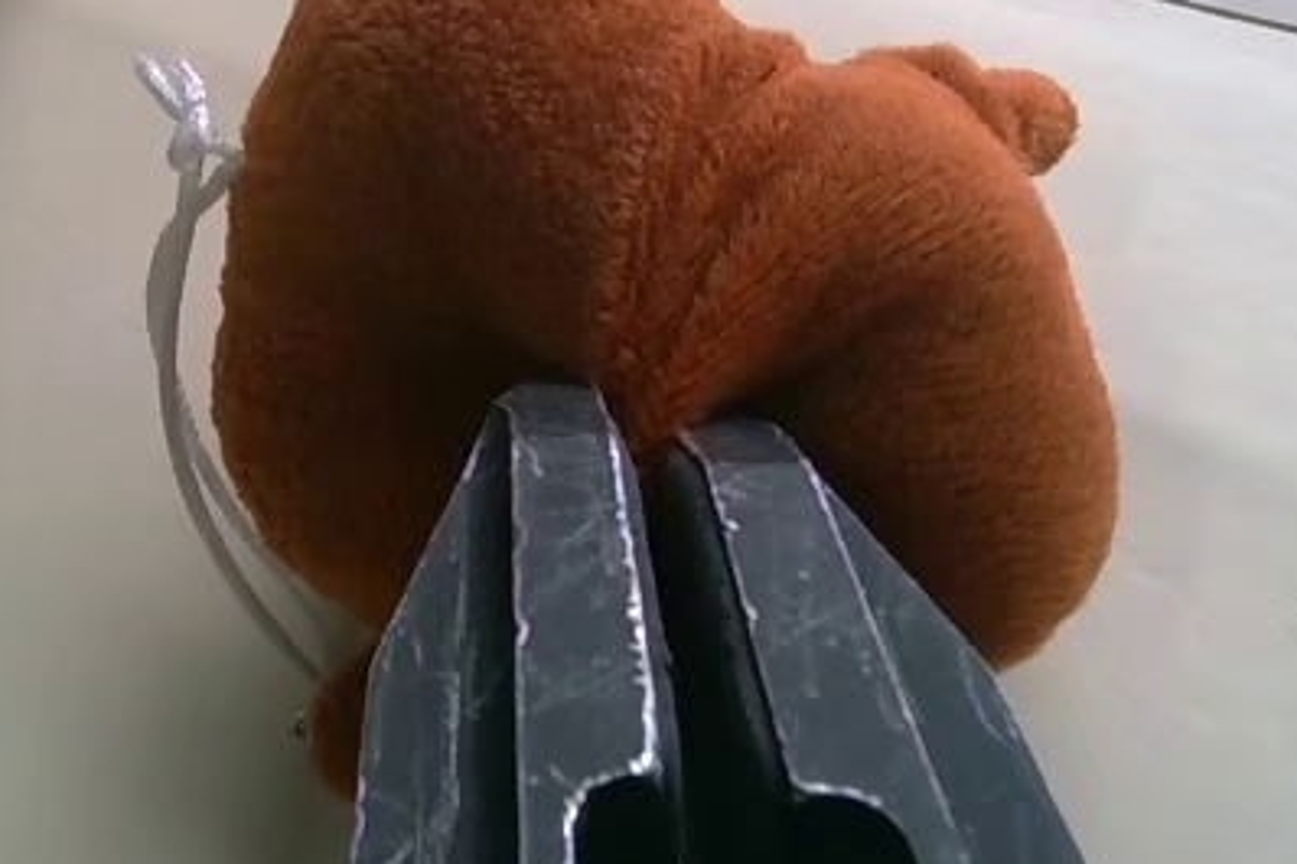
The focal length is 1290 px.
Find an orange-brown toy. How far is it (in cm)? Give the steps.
Position in the image: (526, 164)
Opposite edges: (229, 222), (1066, 265)
Span in pixels = sqrt((1066 - 229)^2 + (265 - 222)^2) = 838 px
True span ≈ 6.5 cm
Depth = focal length * true span / span in pixels = 1290 * 6.5 / 838 = 10.0 cm
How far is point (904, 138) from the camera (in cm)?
9.3
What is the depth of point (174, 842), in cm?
11.5
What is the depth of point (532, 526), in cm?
7.3
